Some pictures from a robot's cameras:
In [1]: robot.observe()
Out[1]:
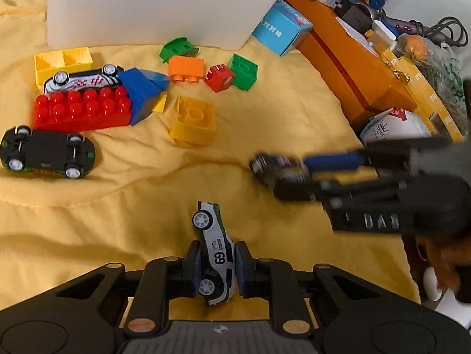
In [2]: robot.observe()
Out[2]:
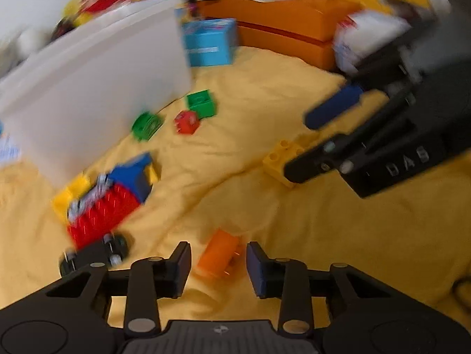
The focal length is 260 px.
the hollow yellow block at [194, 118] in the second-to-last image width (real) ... 3.1 cm.
